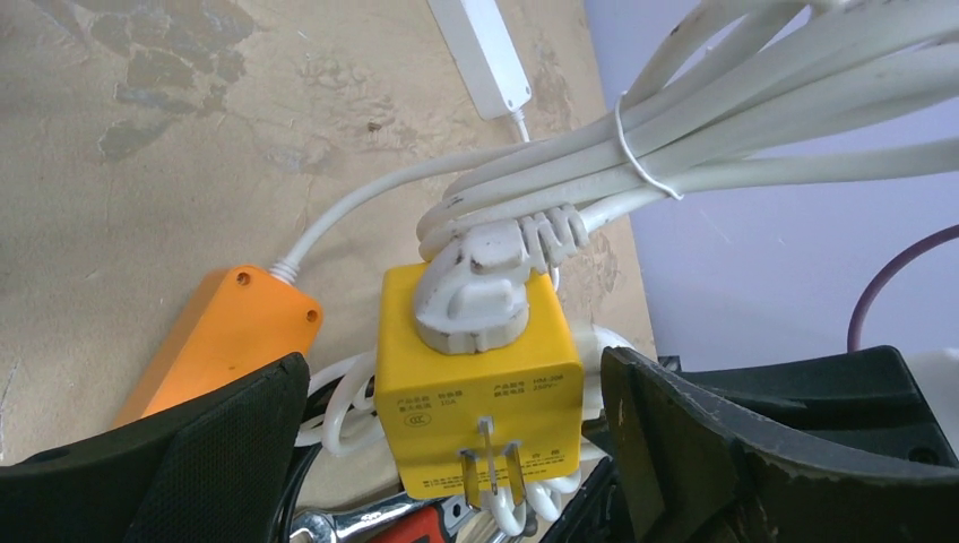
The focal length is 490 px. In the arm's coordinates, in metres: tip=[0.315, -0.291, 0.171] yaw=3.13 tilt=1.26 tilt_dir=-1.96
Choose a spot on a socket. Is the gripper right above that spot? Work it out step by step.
Socket: at (481, 385)
Where the gripper would land: (460, 355)
Offset right in the picture ≈ -0.007 m (as if seen from straight overhead; perspective puts the point's pixel right of the landing spot)
Offset up in the picture ≈ -0.010 m
Picture right, in the arm's axes = (cos(yaw), sin(yaw)) = (cos(3.13), sin(3.13)) = (-1.000, 0.012)
Picture up, in the arm's axes = (-sin(yaw), cos(yaw)) = (-0.012, -1.000)
Move = offset right × picture right + offset up × picture up = -0.007 × (-1.000, 0.012) + (-0.010) × (-0.012, -1.000) = (0.007, 0.010) m
Target = tip + move = (0.315, -0.291) + (0.007, 0.010) = (0.322, -0.281) m
Distance to move = √(0.007² + 0.010²) = 0.012 m
Lined up (within 0.02 m)? 0.012 < 0.02, so yes
